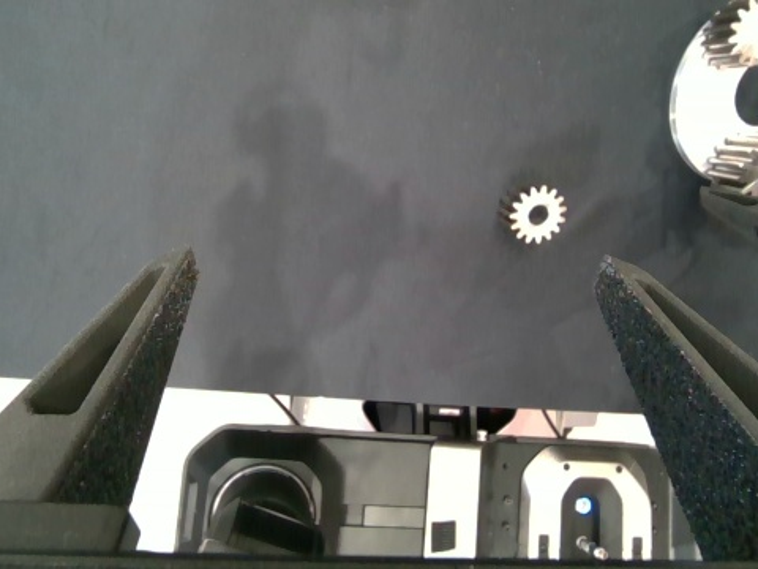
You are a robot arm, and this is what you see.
the smaller gear at <534, 207> measured width (centimeters): 5
